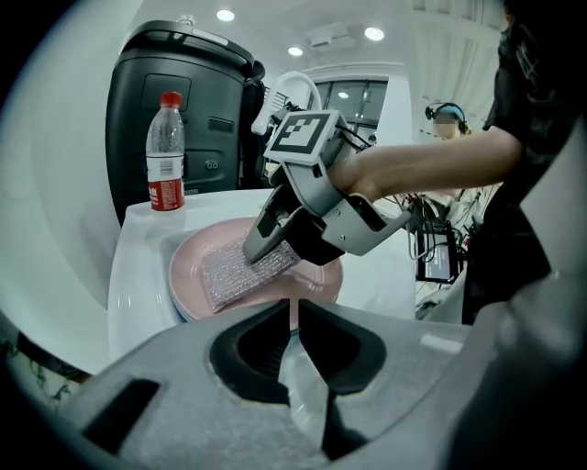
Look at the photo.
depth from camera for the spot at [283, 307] 9.0 centimetres
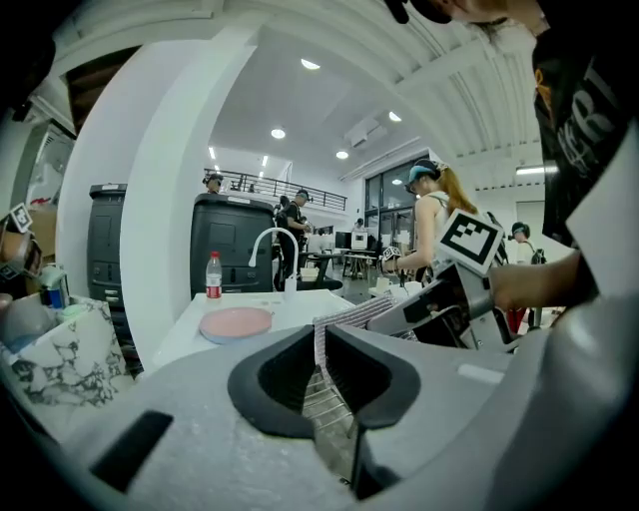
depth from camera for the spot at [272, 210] 100.1 centimetres
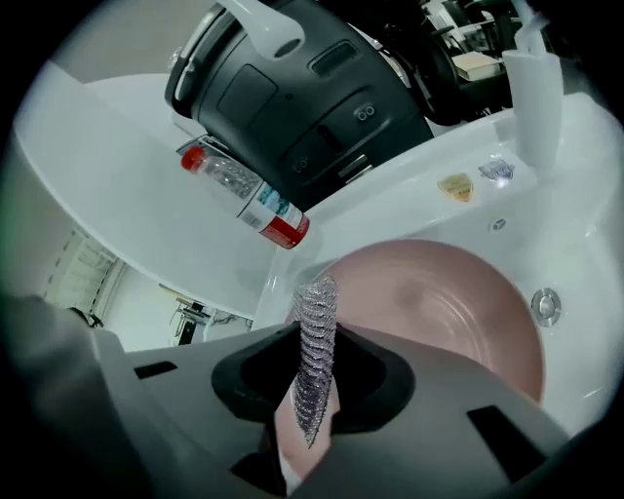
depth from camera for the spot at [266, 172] 44.8 centimetres
